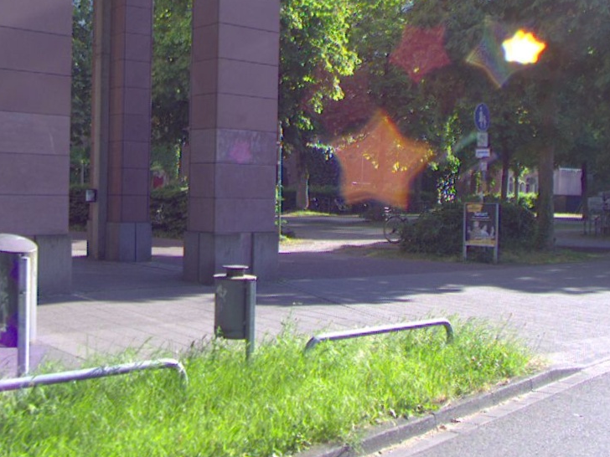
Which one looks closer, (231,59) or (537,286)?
(231,59)

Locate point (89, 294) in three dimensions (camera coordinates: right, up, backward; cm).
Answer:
(-270, -81, -1022)

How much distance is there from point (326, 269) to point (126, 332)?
714cm

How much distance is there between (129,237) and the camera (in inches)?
613

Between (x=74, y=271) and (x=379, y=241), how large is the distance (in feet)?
37.5

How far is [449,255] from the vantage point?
773 inches

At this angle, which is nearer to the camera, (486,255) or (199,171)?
(199,171)

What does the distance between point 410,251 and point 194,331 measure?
12.3 metres

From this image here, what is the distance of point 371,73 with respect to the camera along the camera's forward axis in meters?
35.0

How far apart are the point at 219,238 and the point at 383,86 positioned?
22539 mm

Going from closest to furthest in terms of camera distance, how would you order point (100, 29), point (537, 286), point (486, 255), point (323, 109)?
point (537, 286) → point (100, 29) → point (486, 255) → point (323, 109)

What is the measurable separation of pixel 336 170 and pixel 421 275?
158ft

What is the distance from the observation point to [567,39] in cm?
2111

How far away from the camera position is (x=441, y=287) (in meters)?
13.4

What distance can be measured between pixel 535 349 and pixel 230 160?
18.2 feet

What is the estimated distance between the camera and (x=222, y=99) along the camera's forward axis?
1223 cm

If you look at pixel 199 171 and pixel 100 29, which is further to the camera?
pixel 100 29

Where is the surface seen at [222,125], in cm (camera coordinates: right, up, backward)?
(-123, 147, -1227)

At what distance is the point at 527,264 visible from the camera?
1780 centimetres

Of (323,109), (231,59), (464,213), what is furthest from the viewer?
(323,109)

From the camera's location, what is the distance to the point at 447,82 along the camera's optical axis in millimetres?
22011

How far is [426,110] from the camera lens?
122 ft

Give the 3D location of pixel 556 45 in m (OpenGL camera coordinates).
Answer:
(5.52, 4.00, -20.33)
